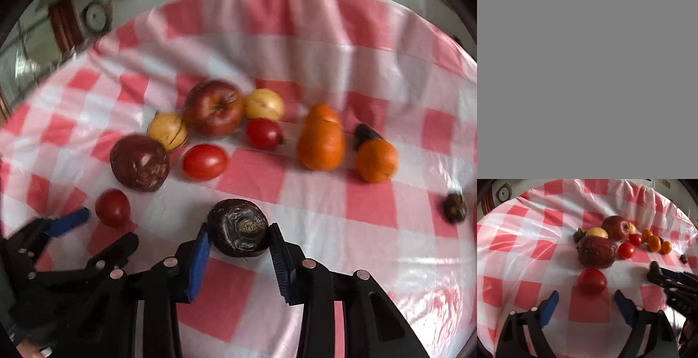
measured depth of the large dark red fruit at [596, 251]: 111 millimeters
depth order the red tomato at [591, 281] vs the yellow fruit at [597, 232] - farther: The yellow fruit
nearest to cam (pixel [585, 301]|pixel [536, 235]): Pixel [585, 301]
